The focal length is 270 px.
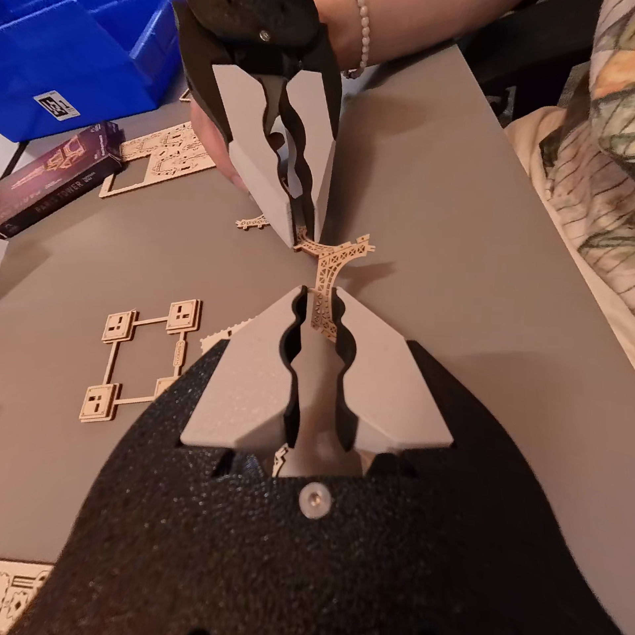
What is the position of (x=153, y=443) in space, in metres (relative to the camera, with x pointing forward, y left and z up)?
(0.063, 0.039, -0.030)

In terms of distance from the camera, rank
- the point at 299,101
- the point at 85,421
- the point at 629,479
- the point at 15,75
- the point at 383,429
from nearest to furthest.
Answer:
the point at 383,429 < the point at 629,479 < the point at 299,101 < the point at 85,421 < the point at 15,75

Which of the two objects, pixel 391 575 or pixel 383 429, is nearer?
pixel 391 575

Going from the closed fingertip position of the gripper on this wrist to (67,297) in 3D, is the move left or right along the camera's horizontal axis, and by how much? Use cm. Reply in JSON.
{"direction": "left", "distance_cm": 23.3}

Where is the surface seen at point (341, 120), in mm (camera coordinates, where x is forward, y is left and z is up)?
(257, -23, 190)

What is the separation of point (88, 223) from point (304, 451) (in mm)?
327

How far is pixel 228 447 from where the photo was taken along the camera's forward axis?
0.06 meters

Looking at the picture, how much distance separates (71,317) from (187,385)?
24.2cm

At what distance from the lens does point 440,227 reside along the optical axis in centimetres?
18.8

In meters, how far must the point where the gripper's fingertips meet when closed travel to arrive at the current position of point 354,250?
0.03

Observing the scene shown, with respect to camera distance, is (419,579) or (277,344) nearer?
(419,579)

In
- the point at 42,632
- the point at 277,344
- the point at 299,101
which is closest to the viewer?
the point at 42,632

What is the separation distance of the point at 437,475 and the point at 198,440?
0.06 m

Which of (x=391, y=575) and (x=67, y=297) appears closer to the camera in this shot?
(x=391, y=575)

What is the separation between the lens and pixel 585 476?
121 millimetres

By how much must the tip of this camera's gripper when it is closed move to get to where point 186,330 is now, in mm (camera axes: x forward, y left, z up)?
(47, 98, -24)

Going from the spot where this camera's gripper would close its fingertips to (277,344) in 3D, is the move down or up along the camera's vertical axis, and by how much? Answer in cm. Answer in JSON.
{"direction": "down", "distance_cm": 2.4}

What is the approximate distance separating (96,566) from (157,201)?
0.31m

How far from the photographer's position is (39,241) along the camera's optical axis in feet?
0.97

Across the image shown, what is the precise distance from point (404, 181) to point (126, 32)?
543mm

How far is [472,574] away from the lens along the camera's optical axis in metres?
0.04

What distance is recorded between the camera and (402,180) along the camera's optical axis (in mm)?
212

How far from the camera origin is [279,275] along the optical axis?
0.20 metres

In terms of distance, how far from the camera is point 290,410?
0.07m

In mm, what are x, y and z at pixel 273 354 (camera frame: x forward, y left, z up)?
(90, 15, -12)

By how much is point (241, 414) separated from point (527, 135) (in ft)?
1.11

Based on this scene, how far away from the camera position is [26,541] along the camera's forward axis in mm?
168
